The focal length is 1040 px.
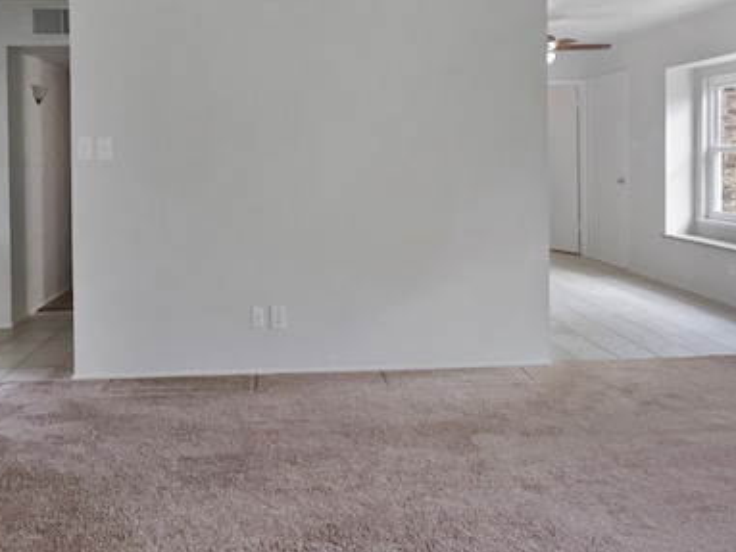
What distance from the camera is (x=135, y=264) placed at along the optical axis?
5.69m

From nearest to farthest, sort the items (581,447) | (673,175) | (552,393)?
(581,447) → (552,393) → (673,175)

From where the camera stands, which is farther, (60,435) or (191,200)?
(191,200)

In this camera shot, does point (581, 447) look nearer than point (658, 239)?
Yes

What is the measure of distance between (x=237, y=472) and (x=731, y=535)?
69.5 inches

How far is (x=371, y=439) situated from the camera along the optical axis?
443 cm

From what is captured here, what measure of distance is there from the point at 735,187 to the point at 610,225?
2.53 meters

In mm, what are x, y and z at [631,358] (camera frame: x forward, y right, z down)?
(6274, 1559, 493)

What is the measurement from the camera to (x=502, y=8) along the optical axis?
5.87 m

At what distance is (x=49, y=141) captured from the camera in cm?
910

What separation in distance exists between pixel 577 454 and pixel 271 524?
56.0 inches

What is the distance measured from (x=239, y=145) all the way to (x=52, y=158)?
13.6ft

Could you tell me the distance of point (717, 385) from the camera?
18.0 ft

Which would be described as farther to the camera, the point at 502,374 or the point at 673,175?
the point at 673,175

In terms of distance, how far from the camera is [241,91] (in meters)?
5.71

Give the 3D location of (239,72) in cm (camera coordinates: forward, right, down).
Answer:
(570, -70, -111)

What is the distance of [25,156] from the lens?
27.1ft

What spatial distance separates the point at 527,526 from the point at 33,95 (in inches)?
253

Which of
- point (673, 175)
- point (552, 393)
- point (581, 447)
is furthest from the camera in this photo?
point (673, 175)

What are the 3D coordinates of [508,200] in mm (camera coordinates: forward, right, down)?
(5941, 785, -419)

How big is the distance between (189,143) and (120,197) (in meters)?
0.48

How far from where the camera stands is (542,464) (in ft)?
13.3

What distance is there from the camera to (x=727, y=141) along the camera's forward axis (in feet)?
30.4
